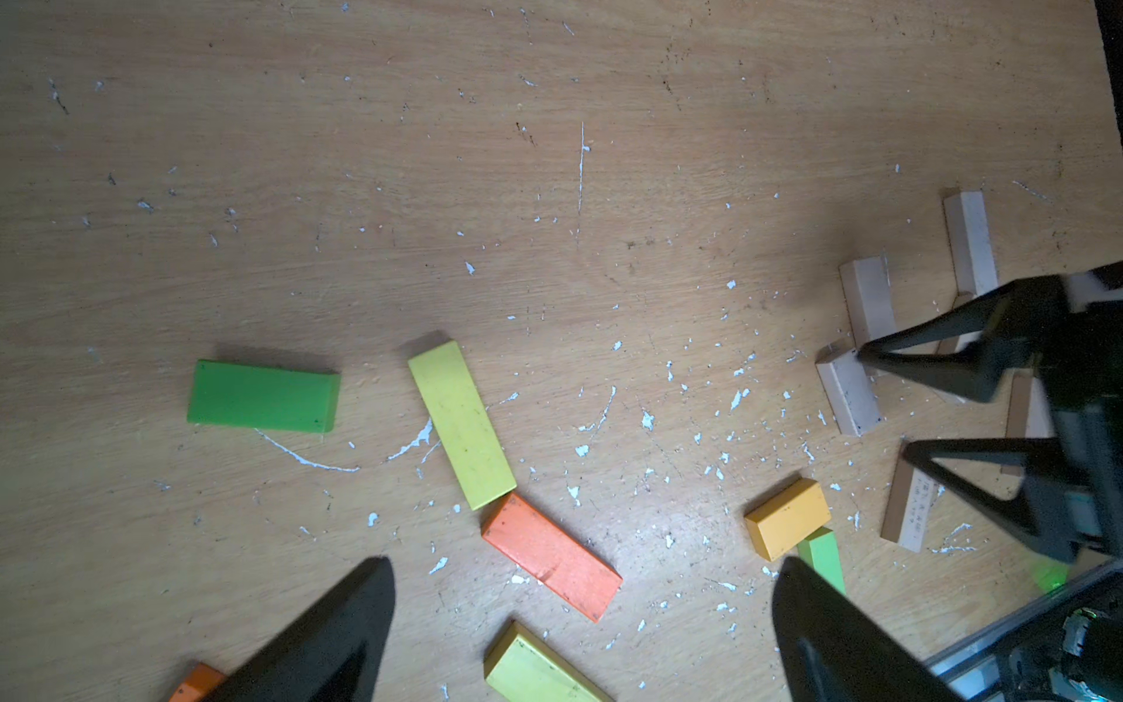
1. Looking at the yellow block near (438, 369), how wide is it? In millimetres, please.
28 mm.
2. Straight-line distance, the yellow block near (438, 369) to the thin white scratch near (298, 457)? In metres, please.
0.086 m.
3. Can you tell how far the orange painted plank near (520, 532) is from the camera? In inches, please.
9.1 in.
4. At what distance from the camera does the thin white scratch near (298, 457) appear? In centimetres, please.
21.4 cm.
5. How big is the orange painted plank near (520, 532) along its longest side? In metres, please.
0.089 m.
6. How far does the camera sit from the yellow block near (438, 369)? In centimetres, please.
22.5 cm.
